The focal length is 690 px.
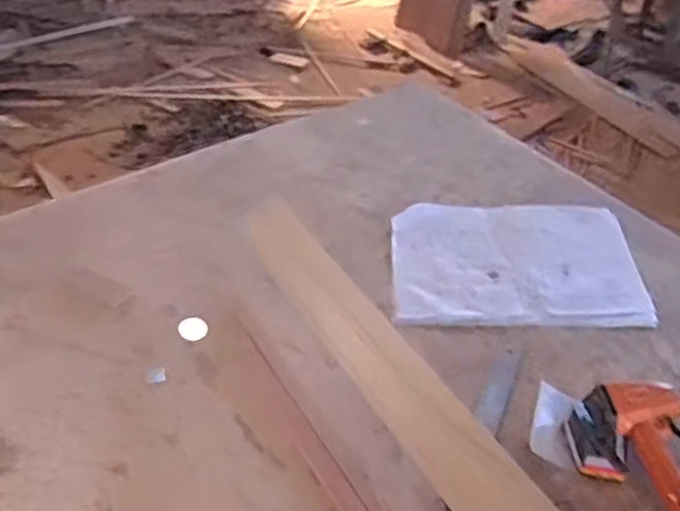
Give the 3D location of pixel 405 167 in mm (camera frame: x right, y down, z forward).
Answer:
(133, -164, 1350)

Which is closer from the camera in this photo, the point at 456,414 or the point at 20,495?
the point at 456,414

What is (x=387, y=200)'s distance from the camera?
1.28 meters

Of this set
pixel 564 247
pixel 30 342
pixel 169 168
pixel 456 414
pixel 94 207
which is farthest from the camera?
pixel 169 168

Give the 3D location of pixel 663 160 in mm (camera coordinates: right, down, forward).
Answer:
(1211, -350, 2476)

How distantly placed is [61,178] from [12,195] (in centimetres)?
16.9

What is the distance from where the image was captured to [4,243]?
3.867 feet

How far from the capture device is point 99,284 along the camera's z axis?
1119mm

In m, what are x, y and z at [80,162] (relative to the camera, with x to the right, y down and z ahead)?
(-0.939, -0.324, 2.751)

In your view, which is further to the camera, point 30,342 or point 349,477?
point 30,342

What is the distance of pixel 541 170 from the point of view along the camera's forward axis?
1.28 metres

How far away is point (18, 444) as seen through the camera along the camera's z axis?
0.89 metres

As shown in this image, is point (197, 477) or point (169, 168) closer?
point (197, 477)

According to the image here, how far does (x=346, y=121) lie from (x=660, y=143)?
4.997 feet

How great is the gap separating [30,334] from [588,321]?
0.82m

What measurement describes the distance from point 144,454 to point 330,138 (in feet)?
2.59

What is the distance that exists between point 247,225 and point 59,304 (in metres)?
0.31

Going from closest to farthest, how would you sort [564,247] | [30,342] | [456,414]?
[456,414]
[30,342]
[564,247]

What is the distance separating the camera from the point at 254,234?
113.4 cm

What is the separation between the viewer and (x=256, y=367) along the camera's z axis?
96.8 centimetres

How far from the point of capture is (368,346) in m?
0.87

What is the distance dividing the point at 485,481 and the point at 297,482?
0.26 meters

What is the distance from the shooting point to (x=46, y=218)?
1230 mm
